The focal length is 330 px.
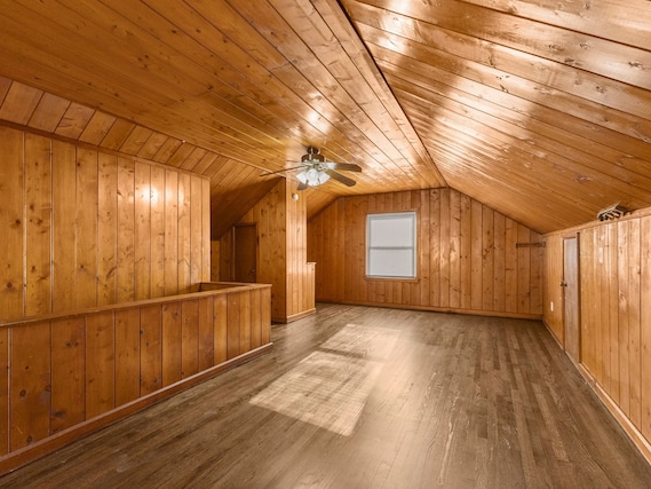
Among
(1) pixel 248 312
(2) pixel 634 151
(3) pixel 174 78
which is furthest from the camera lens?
(1) pixel 248 312

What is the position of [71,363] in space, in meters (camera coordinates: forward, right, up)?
(2.20, -1.72, -0.81)

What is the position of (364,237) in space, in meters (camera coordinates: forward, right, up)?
(7.43, 0.85, 0.15)

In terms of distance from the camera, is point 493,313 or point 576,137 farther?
point 493,313

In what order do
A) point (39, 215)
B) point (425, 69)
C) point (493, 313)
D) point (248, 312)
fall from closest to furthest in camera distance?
point (425, 69) → point (39, 215) → point (248, 312) → point (493, 313)

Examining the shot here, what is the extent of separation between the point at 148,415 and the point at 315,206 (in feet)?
17.8

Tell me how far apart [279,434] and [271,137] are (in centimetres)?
273

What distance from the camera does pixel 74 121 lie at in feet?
9.33

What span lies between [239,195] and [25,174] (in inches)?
117

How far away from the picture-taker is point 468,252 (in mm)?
6514

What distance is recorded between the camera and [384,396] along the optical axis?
2886 millimetres

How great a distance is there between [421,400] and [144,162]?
3.73m

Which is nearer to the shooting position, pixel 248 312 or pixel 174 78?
pixel 174 78

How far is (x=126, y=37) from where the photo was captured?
69.6 inches

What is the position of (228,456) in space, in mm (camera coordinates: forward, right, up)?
(2021, -598, -1297)

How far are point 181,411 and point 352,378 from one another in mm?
1563

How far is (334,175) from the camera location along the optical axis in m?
3.84

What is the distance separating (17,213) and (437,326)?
5420 mm

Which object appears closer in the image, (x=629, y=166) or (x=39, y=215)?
(x=629, y=166)

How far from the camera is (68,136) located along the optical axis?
3.00m

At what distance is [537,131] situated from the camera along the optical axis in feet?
6.12

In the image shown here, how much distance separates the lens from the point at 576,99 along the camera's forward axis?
1367mm

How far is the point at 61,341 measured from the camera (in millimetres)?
2142
